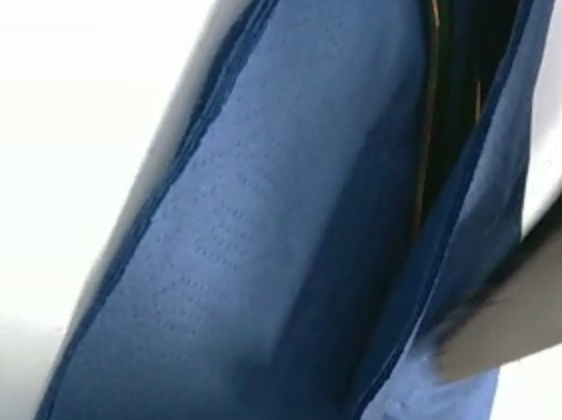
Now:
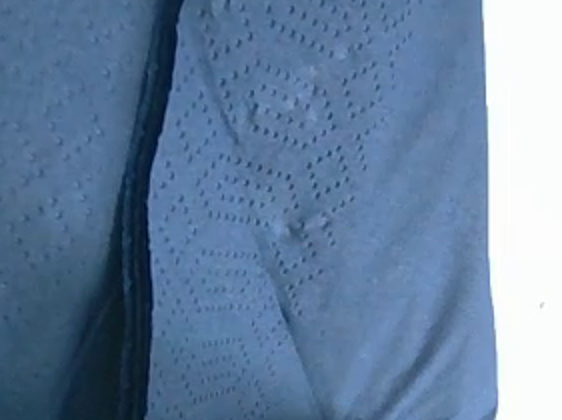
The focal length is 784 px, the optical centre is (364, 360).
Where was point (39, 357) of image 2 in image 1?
[215, 368]
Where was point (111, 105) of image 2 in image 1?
[287, 207]
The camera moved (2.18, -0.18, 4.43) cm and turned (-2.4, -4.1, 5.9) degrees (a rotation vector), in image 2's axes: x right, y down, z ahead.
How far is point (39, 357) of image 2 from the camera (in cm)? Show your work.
Match in image 1: (215, 368)
Lens distortion: small
Corrected for the turn = (215, 368) rotated by (2.4, 4.1, -5.9) degrees = (272, 348)
Disparity in x = 272 - 39 = 233 px
Pixels from centre = 272 - 364 = -92 px
Depth = (focal length * move right - pixels from centre * move ahead) / disparity = (784 * 2.18 - (-92) * 4.43) / 233 = (1709.12 - (-407.56)) / 233 = 2116.68 / 233 = 9.1 cm
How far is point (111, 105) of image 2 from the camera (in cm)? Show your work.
Match in image 1: (287, 207)
Lens distortion: small
Corrected for the turn = (287, 207) rotated by (2.4, 4.1, -5.9) degrees = (326, 179)
Disparity in x = 326 - 111 = 215 px
Pixels from centre = 326 - 364 = -38 px
Depth = (focal length * move right - pixels from centre * move ahead) / disparity = (784 * 2.18 - (-38) * 4.43) / 215 = (1709.12 - (-168.34)) / 215 = 1877.46 / 215 = 8.7 cm
